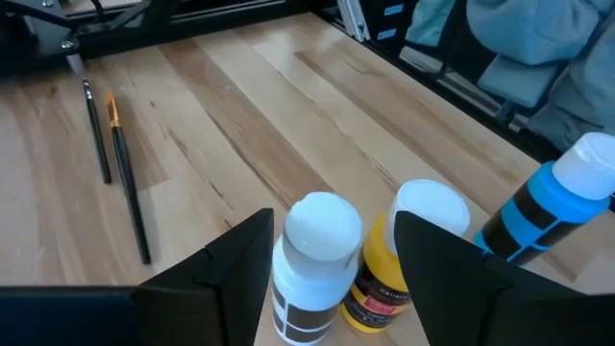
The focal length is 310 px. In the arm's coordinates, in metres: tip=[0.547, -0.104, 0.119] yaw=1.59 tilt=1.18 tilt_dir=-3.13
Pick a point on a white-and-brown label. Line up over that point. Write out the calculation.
White-and-brown label: at (307, 318)
Where the gripper would land: (338, 229)
Gap right in the picture ≈ -0.011 m
Gap up in the picture ≈ -0.013 m
Picture right, in the arm's axes = (cos(yaw), sin(yaw)) = (cos(1.59), sin(1.59)) = (-0.019, 1.000)
Picture up, in the arm's axes = (-sin(yaw), cos(yaw)) = (-1.000, -0.019)
Move = gap right · picture right + gap up · picture up = -0.011 · (-0.019, 1.000) + (-0.013) · (-1.000, -0.019) = (0.013, -0.011) m
Target = tip + move = (0.547, -0.104) + (0.013, -0.011) = (0.560, -0.115) m
Distance to move = √(0.013² + (-0.011)²) = 0.017 m
Lined up already (within 0.02 m)? 0.017 < 0.02, so yes
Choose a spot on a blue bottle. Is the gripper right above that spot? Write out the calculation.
Blue bottle: at (543, 208)
Where the gripper would land: (338, 229)
Gap right in the picture ≈ 0.114 m
Gap up in the picture ≈ 0.041 m
Picture right, in the arm's axes = (cos(yaw), sin(yaw)) = (cos(1.59), sin(1.59)) = (-0.019, 1.000)
Picture up, in the arm's axes = (-sin(yaw), cos(yaw)) = (-1.000, -0.019)
Move = gap right · picture right + gap up · picture up = 0.114 · (-0.019, 1.000) + 0.041 · (-1.000, -0.019) = (-0.043, 0.113) m
Target = tip + move = (0.547, -0.104) + (-0.043, 0.113) = (0.504, 0.009) m
Distance to move = √((-0.043)² + 0.113²) = 0.121 m
Lined up (within 0.02 m)? 0.121 ≥ 0.02, so no
